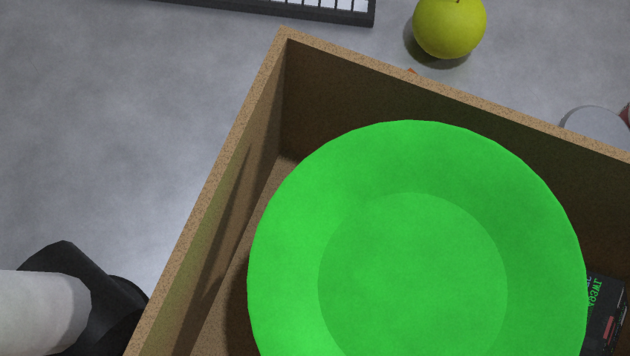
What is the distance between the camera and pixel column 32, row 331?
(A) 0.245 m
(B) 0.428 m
(B)

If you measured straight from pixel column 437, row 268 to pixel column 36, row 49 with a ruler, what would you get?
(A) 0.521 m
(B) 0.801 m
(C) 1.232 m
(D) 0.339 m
(A)

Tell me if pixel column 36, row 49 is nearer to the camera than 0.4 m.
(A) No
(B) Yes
(A)

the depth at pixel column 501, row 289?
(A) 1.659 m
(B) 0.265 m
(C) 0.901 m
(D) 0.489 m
(D)

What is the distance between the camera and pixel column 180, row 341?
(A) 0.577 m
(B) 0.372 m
(A)

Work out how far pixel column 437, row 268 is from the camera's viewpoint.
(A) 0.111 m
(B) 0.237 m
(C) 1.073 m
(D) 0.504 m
(D)

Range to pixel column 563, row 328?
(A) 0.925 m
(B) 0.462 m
(B)

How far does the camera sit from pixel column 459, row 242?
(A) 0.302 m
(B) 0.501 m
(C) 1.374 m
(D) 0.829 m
(B)

